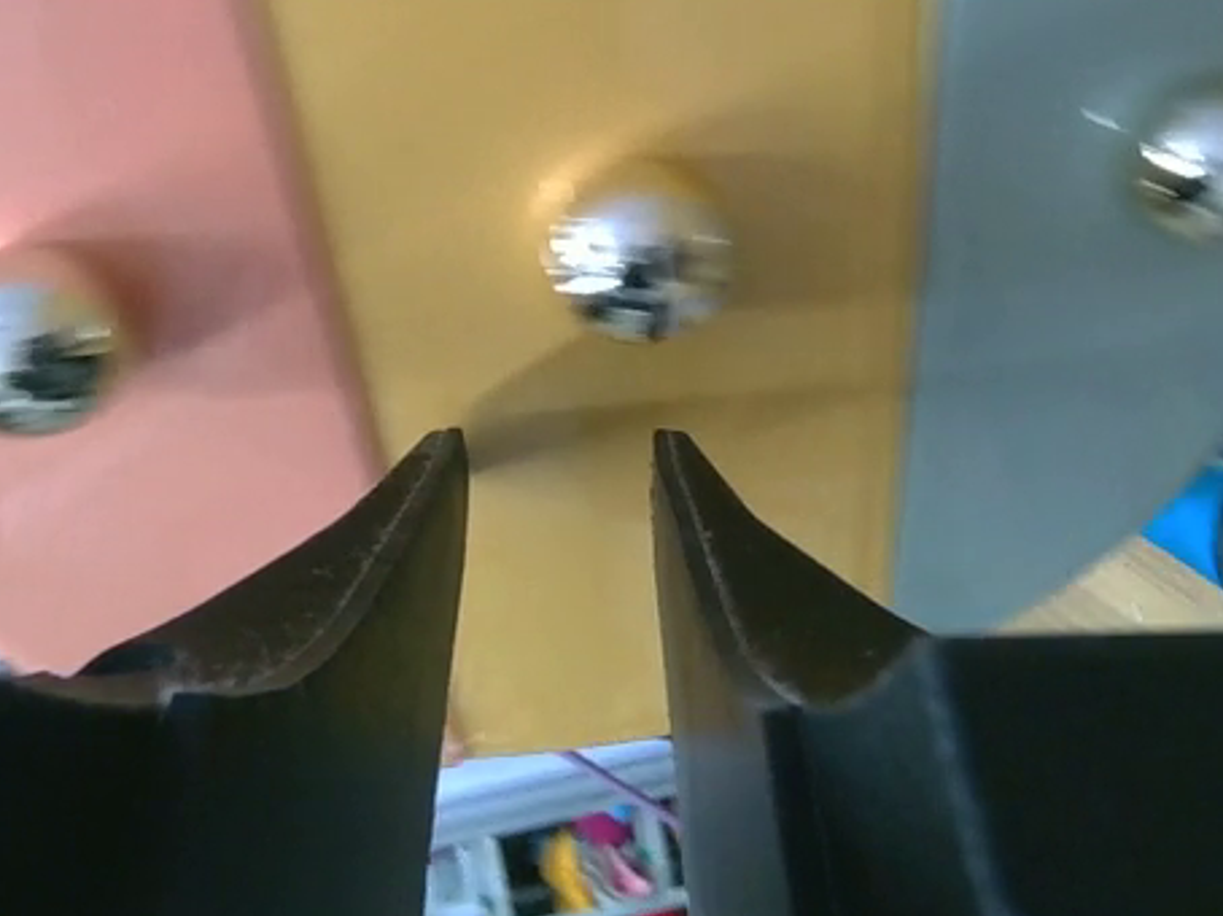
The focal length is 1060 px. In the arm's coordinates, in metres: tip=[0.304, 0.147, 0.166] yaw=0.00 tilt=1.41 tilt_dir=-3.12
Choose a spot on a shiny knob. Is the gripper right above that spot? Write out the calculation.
Shiny knob: pixel (20, 343)
Going straight down, the gripper lands at: (850, 404)
Gap right in the picture ≈ -0.007 m
Gap up in the picture ≈ 0.029 m
Picture right, in the arm's axes = (cos(yaw), sin(yaw)) = (cos(0.00), sin(0.00)) = (1.000, 0.000)
Picture up, in the arm's axes = (-sin(yaw), cos(yaw)) = (0.000, 1.000)
Move = gap right × picture right + gap up × picture up = -0.007 × (1.000, 0.000) + 0.029 × (0.000, 1.000) = (-0.007, 0.029) m
New position = tip + move = (0.304, 0.147) + (-0.007, 0.029) = (0.297, 0.176) m
Distance to move = √((-0.007)² + 0.029²) = 0.030 m
Lined up (within 0.02 m)? 0.030 ≥ 0.02, so no
